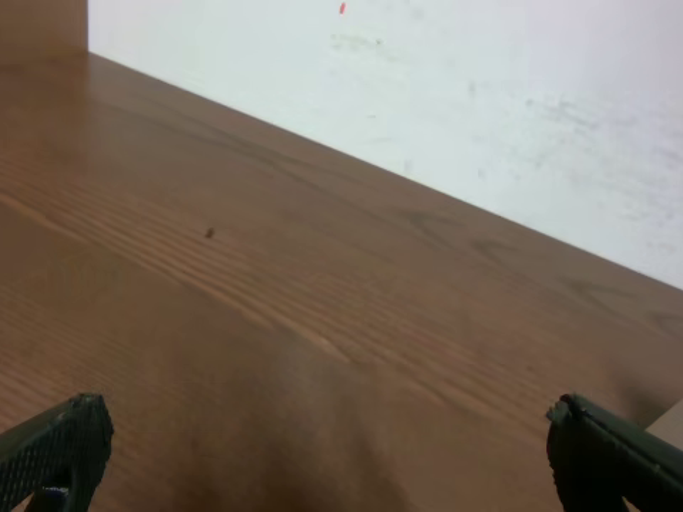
* **camera-to-point at (x=246, y=24) distance:** 57 cm
* **the point at (x=252, y=245) range from camera:** 41 cm
* **more distant: the point at (x=586, y=134) or the point at (x=404, y=403):** The point at (x=586, y=134)
* **true distance the point at (x=586, y=134) to the point at (x=410, y=339):** 34 cm
* **the point at (x=143, y=174) depth estimate:** 45 cm
* **depth at the point at (x=410, y=339):** 37 cm
* **straight-line distance the point at (x=252, y=245) to the point at (x=404, y=403):** 19 cm
* **camera-to-point at (x=626, y=324) distance:** 49 cm
